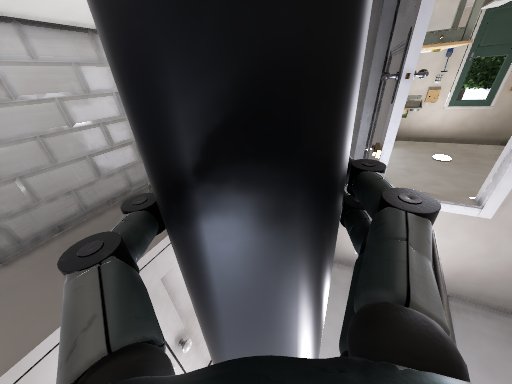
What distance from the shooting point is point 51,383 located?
32.9 centimetres

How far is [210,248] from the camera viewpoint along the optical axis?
92 mm

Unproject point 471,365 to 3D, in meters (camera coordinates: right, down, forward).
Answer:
(1.780, 1.433, 1.606)

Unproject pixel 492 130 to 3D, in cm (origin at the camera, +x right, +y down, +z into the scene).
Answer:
(564.6, -146.8, 464.3)

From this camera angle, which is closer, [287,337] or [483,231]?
[287,337]

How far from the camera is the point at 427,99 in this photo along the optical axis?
4.801 meters

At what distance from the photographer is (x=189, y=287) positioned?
12.0 cm

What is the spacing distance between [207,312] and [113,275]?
0.264ft

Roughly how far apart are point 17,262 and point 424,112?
7046mm

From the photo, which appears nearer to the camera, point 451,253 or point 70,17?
point 70,17

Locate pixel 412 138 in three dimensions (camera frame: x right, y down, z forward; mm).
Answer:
(4327, -1479, 5378)

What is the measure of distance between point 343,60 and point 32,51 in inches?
28.98

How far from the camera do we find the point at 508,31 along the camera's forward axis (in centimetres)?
385.8

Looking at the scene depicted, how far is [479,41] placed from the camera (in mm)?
4066

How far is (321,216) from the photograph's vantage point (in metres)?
0.087

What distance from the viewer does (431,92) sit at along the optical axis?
471.1 cm

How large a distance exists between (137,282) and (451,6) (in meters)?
6.198

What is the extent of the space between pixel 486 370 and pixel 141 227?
281.4cm

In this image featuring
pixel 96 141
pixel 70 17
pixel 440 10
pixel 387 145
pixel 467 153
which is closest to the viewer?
pixel 70 17

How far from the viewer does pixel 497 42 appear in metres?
3.978

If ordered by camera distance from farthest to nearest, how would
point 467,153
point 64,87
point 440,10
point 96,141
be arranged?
point 467,153, point 440,10, point 96,141, point 64,87

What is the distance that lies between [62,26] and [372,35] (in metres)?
1.738

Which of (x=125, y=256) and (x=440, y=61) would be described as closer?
(x=125, y=256)
